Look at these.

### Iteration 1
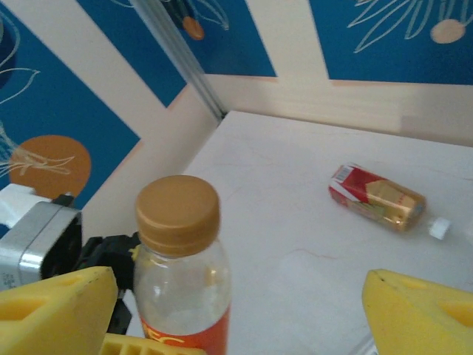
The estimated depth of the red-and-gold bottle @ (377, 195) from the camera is 18 inches.

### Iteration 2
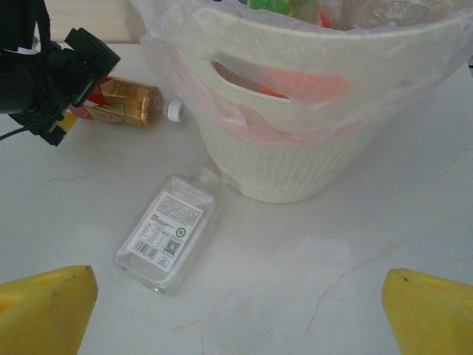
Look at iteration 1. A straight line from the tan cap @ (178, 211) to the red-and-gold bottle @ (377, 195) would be 16 inches long.
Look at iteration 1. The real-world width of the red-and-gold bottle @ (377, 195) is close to 3 inches.
